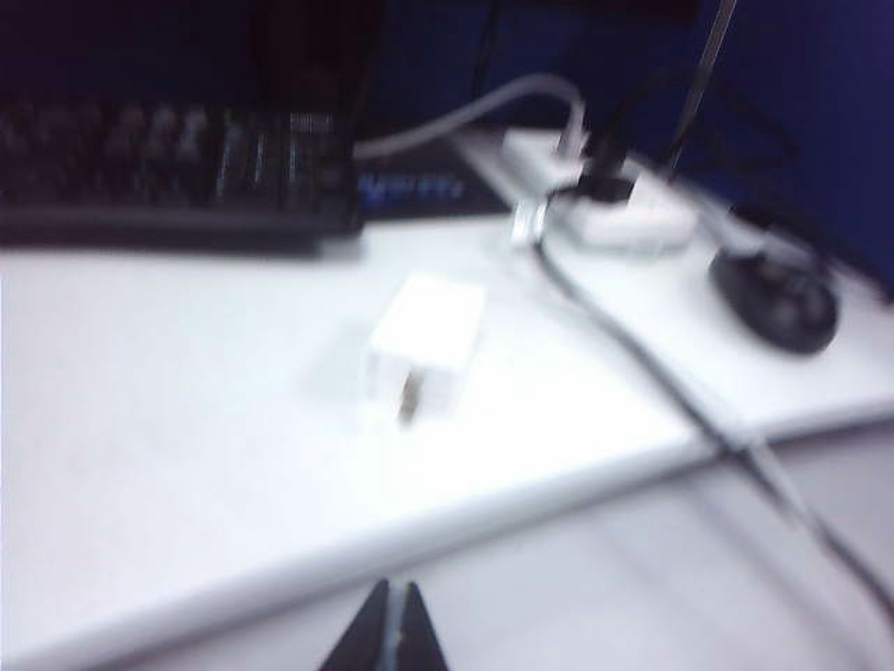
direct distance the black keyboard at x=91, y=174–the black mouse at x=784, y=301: 15.6 inches.
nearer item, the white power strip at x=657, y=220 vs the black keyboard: The black keyboard.
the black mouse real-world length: 3.1 inches.
